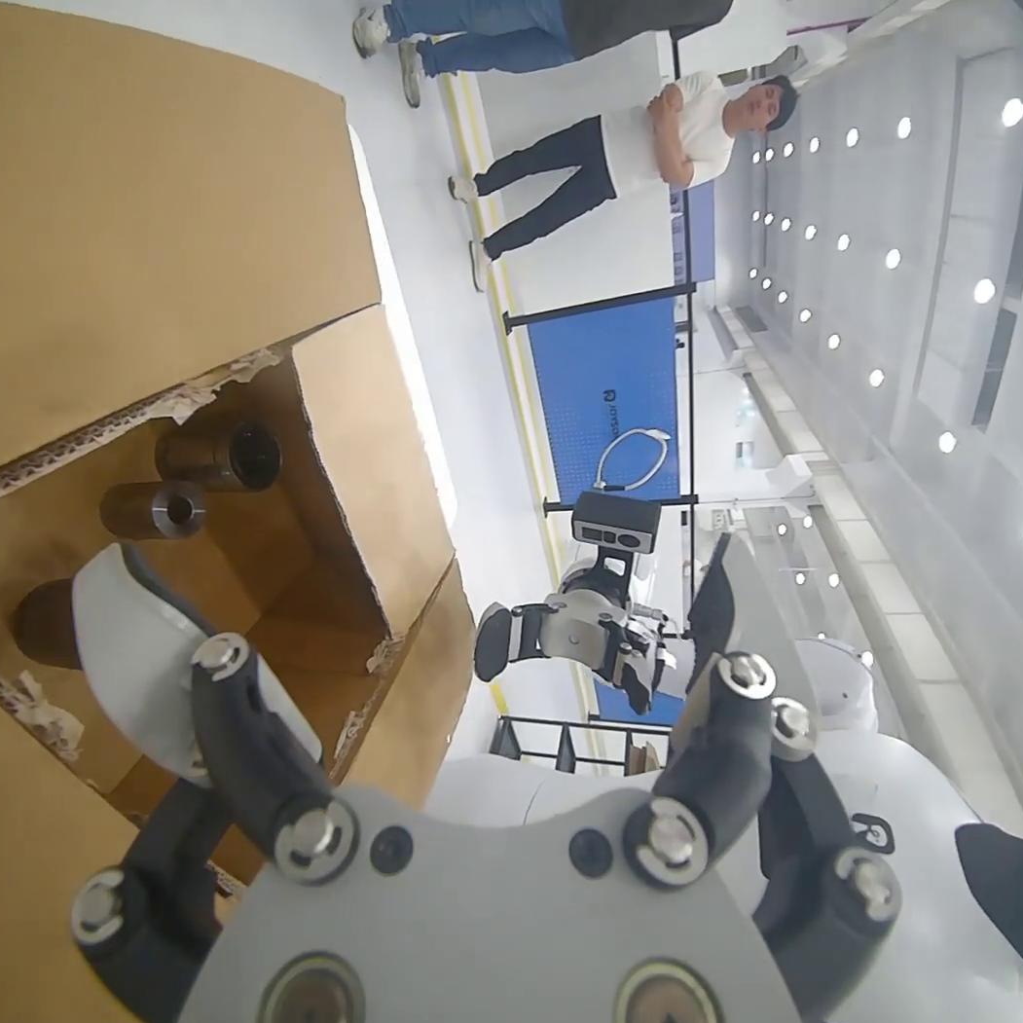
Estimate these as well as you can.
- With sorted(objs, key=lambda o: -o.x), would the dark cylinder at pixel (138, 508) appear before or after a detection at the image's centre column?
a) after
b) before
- a
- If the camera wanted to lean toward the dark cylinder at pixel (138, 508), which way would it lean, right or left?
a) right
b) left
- b
